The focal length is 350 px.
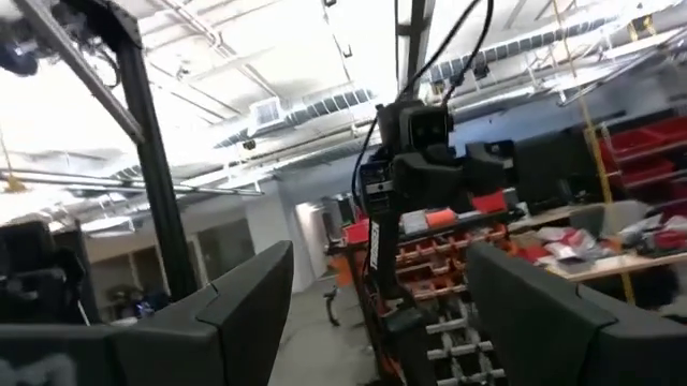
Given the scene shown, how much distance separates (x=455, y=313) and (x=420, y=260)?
38.2 cm

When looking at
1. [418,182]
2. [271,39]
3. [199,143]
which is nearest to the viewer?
[418,182]

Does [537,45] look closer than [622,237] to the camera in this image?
No

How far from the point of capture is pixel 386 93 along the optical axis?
147.44 inches

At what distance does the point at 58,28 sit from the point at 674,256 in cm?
255.7

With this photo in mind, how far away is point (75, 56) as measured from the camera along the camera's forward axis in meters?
0.487

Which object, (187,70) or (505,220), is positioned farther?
(187,70)

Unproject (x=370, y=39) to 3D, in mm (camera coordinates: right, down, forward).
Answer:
(242, -1465, 3225)

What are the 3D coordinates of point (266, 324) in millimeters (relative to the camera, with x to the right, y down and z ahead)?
(-18, 30, 80)

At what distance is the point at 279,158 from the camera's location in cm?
523.6

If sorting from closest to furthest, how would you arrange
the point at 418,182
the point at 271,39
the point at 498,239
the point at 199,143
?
the point at 418,182, the point at 498,239, the point at 271,39, the point at 199,143

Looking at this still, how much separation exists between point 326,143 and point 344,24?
232.6 cm

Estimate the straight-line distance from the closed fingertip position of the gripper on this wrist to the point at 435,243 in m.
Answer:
2.025

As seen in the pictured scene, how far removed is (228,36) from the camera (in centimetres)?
282.2

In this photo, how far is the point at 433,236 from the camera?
6.723 ft

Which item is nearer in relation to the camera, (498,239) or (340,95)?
(498,239)

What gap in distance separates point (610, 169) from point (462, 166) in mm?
4595

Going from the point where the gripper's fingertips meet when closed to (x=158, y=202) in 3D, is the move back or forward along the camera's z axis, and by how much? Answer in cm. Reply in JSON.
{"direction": "forward", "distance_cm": 47.1}

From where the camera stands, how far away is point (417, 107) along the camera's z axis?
1.362 feet

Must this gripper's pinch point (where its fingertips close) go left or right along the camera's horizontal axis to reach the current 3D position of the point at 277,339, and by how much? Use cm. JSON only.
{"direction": "left", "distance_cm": 2.8}

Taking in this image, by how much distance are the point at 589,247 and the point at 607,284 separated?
0.963 feet

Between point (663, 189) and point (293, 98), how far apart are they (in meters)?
4.158

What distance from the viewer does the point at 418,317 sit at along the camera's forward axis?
1.872 ft

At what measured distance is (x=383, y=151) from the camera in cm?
42.1

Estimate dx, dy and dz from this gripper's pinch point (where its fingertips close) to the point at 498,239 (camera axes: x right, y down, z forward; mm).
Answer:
(879, 239, 1883)

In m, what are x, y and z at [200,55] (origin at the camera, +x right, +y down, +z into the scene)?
(-1.255, -1.214, 2.971)

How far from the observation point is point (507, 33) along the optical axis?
11.629 ft
